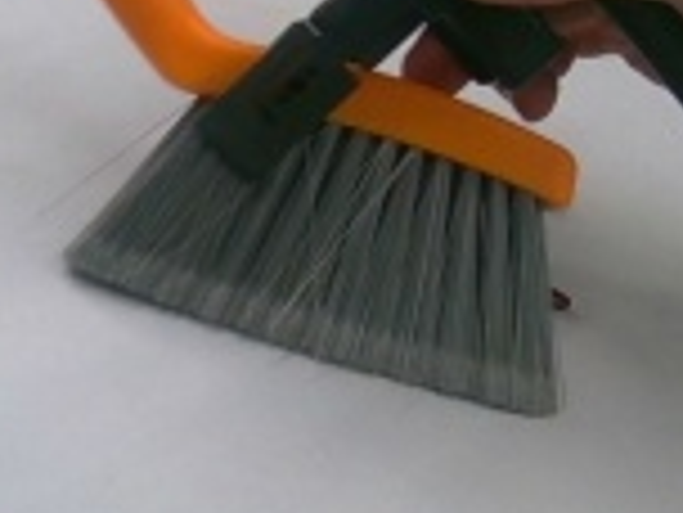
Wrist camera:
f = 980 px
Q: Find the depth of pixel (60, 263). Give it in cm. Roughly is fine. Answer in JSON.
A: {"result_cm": 28}
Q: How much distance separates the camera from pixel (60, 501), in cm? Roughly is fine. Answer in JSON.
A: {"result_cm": 21}
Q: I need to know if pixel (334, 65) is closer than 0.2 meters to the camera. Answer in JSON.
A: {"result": false}
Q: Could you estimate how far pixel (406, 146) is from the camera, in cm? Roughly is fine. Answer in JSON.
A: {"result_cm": 28}
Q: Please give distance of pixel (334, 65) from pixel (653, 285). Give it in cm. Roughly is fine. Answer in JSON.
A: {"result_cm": 17}
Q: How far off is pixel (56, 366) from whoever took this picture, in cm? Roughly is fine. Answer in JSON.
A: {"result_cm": 24}
